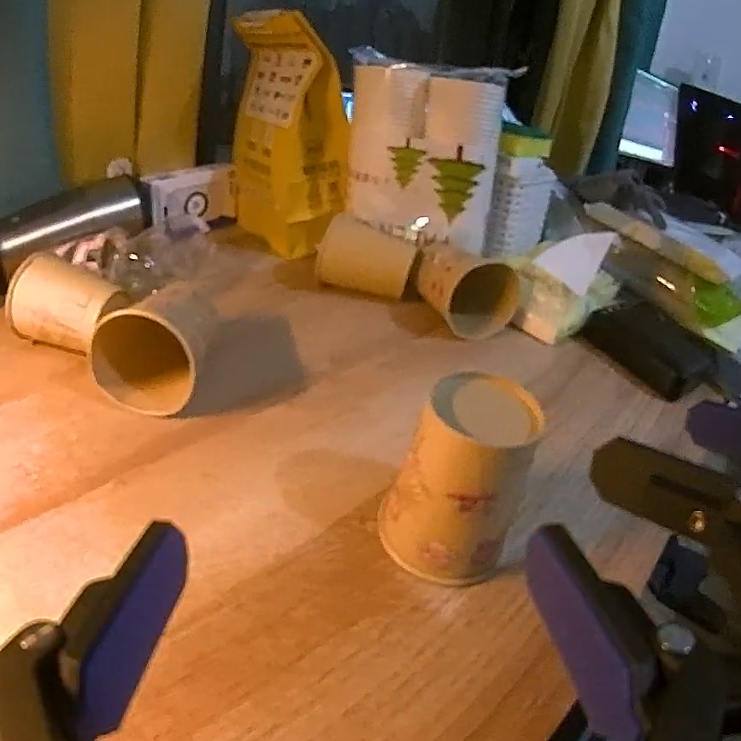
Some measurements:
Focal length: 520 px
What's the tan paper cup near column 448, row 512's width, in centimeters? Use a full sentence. The width across the tan paper cup near column 448, row 512 works out to 5.5 cm.
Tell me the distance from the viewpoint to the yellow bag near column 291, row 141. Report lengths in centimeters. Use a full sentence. From the lens, the yellow bag near column 291, row 141 is about 47.9 cm away.
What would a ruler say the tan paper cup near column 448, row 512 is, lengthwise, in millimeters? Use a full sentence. The longest visible dimension of the tan paper cup near column 448, row 512 is 104 mm.
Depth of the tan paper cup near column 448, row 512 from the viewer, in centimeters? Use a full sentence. Looking through the camera, the tan paper cup near column 448, row 512 is about 22.1 cm away.
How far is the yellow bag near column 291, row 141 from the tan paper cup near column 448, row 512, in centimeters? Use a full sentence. Between the yellow bag near column 291, row 141 and the tan paper cup near column 448, row 512, the distance is 41.2 cm.
